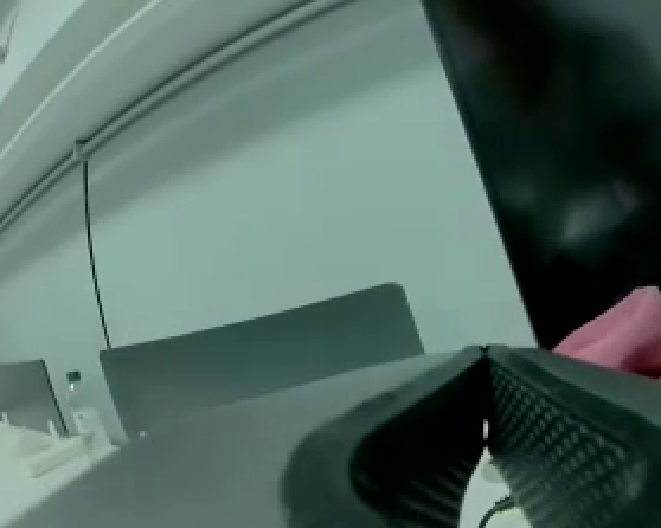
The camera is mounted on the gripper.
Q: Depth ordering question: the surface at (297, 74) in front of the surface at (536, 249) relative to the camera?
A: no
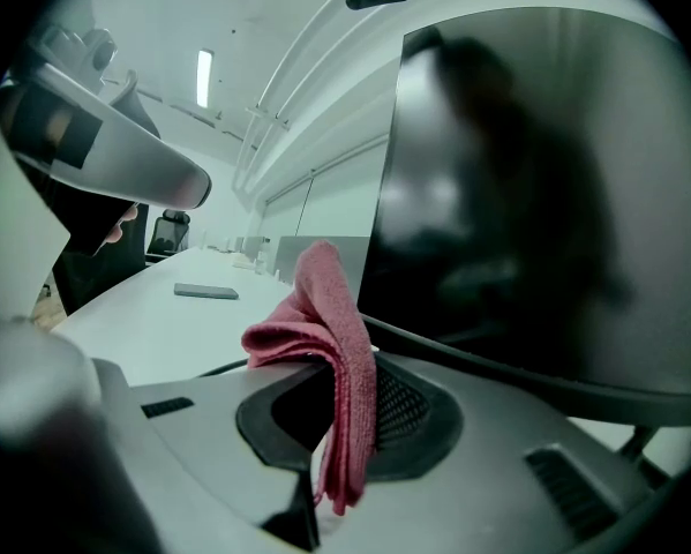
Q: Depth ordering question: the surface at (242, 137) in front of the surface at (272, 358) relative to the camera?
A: no
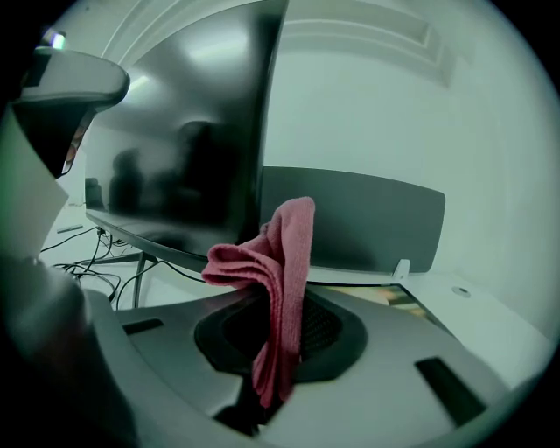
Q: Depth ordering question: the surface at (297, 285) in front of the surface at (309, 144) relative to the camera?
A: yes
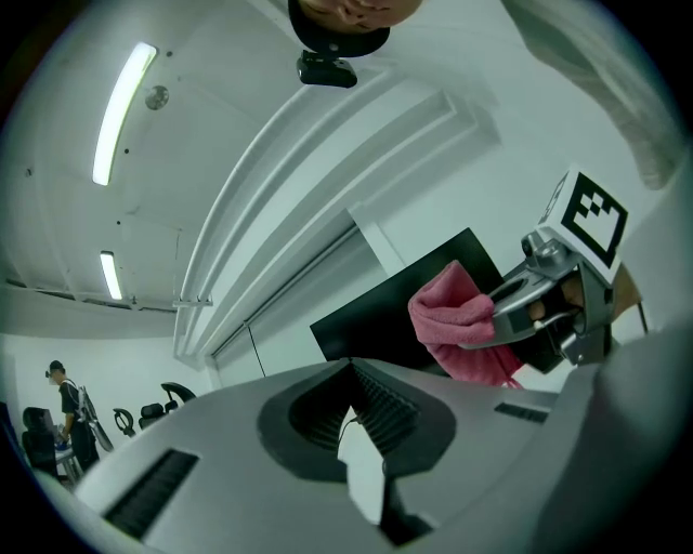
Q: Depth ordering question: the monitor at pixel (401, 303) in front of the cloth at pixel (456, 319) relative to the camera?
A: no
